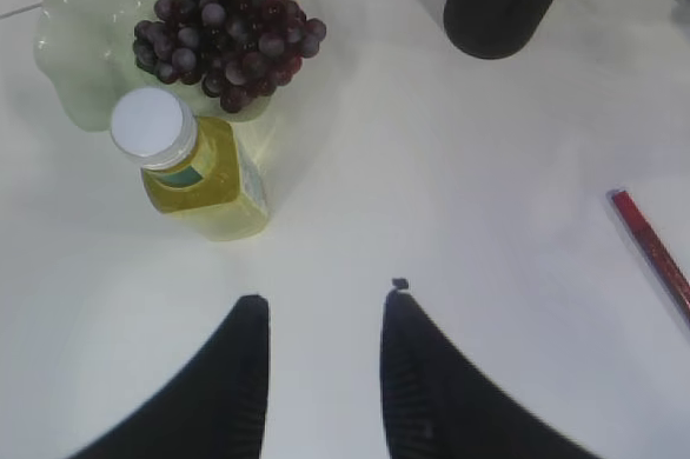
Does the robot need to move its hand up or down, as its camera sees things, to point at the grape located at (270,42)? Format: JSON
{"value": "up"}
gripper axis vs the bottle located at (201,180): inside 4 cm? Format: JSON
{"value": false}
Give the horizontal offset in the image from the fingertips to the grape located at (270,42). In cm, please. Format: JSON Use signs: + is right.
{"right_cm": -3.6}
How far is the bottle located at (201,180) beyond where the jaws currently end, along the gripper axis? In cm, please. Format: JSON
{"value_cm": 22.2}
